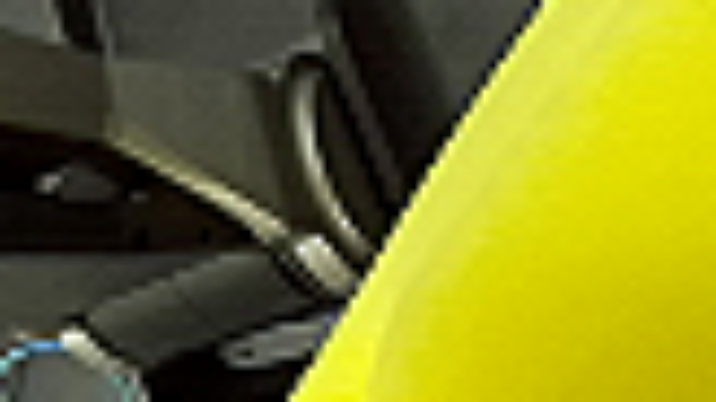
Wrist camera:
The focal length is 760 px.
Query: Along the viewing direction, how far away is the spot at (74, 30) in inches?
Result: 20 inches.
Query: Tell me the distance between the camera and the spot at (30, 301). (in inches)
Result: 12 inches.
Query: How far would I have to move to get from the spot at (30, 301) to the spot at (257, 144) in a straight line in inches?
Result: 4 inches.
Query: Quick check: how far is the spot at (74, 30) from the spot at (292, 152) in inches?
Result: 10 inches.
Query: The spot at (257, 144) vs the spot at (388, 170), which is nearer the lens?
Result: The spot at (257, 144).
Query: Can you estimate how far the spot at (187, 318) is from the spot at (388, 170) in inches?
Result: 5 inches.
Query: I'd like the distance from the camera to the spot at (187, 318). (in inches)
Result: 15 inches.
